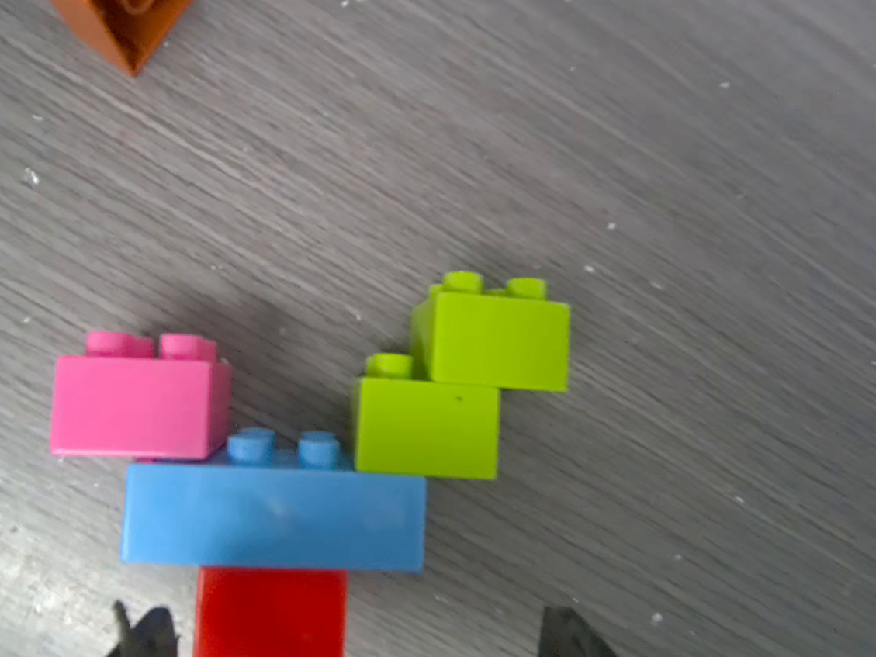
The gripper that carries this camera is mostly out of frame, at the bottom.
how far the lego seen at <262, 507> from gripper fingers
Give it in centimeters. Reply in plain English.
Answer: Roughly 3.4 cm.
